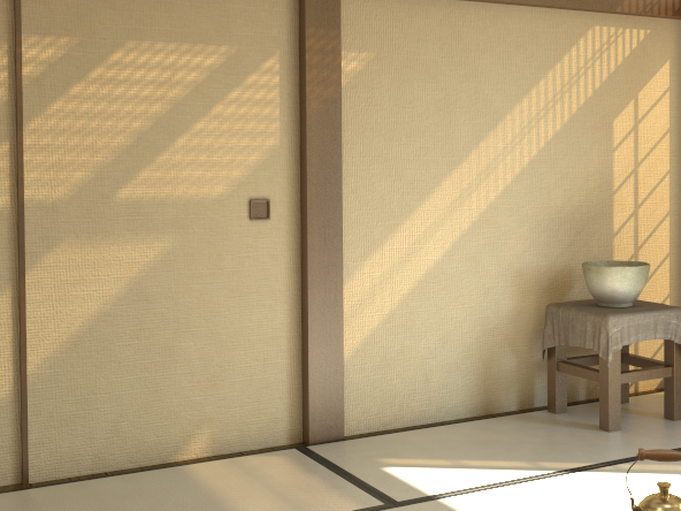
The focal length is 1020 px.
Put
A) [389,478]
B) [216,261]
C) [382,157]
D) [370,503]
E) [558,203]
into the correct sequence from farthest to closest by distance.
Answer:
1. [558,203]
2. [382,157]
3. [216,261]
4. [389,478]
5. [370,503]

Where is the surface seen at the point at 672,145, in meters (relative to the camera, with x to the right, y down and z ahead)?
(2.00, -0.66, 6.00)

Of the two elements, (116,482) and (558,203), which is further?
(558,203)

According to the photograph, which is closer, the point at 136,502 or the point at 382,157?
the point at 136,502

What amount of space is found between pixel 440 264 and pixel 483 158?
62cm

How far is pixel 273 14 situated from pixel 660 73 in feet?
8.12

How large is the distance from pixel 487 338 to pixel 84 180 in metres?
2.28

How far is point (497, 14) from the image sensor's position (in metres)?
5.41

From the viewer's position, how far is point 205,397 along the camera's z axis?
192 inches

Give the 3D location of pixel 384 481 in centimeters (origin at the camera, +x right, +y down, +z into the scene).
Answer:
(19, 96, 442)

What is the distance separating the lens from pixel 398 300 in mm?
5279

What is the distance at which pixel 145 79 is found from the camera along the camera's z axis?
464cm

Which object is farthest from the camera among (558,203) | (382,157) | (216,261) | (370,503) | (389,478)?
(558,203)

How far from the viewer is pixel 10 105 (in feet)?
14.6

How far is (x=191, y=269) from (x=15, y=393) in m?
0.91

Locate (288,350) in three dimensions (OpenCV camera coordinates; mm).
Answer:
(-251, 459, 5043)

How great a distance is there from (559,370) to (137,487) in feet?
7.53

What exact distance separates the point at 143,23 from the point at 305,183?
1051mm

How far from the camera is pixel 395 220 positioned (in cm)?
524

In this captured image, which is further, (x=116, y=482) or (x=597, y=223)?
(x=597, y=223)

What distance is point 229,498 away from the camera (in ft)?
14.0

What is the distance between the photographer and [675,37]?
235 inches

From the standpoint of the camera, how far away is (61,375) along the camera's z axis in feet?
15.1
